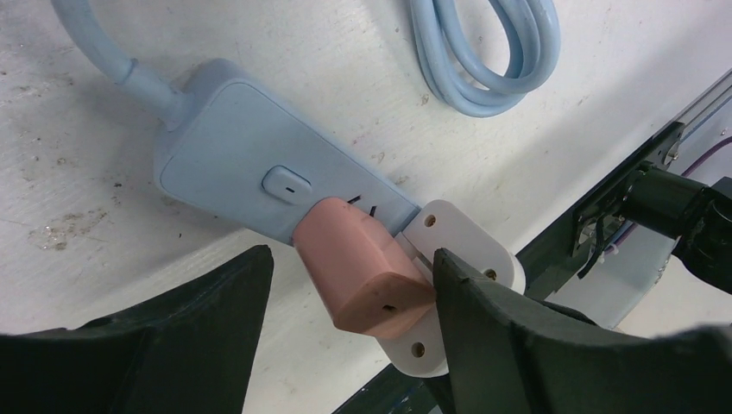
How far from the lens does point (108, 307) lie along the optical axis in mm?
144

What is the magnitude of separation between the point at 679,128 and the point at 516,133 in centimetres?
31.4

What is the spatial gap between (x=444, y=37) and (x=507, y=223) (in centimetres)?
17.7

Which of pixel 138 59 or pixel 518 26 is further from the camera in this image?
pixel 518 26

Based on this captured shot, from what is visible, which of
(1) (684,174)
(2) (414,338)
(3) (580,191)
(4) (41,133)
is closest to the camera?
(4) (41,133)

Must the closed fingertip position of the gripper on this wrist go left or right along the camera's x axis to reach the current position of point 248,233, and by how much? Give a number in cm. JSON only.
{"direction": "left", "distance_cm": 4.6}

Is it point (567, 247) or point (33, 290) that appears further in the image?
point (567, 247)

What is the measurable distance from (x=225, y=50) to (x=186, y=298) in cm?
8.5

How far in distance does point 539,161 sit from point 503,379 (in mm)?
249

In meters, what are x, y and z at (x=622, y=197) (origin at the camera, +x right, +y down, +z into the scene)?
(0.277, -0.016, 0.396)

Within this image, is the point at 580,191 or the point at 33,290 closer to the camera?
the point at 33,290

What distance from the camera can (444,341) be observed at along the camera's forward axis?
0.404 feet

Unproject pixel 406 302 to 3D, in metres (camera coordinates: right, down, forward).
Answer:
(0.015, 0.032, 0.134)

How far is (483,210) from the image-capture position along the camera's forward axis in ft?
0.893

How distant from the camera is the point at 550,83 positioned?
247mm

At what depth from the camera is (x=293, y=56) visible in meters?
0.141

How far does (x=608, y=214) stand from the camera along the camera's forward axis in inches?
15.88

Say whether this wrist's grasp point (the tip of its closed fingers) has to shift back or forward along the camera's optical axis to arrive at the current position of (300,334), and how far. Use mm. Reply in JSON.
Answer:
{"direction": "forward", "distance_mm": 69}

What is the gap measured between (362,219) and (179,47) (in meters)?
0.085

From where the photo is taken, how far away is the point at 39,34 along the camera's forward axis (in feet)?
0.326

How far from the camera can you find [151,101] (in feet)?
0.343

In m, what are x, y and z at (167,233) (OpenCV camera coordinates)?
(-0.077, 0.008, 0.145)

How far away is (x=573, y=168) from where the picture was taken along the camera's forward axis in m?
0.326

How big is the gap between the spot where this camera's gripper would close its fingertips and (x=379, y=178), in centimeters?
3.3

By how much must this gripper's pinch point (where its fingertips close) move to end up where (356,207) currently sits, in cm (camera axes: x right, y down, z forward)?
(0.2, -1.9, 0.3)

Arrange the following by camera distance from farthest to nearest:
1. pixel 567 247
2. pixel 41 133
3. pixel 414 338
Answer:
pixel 567 247, pixel 414 338, pixel 41 133

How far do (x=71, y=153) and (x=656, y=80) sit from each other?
17.33 inches
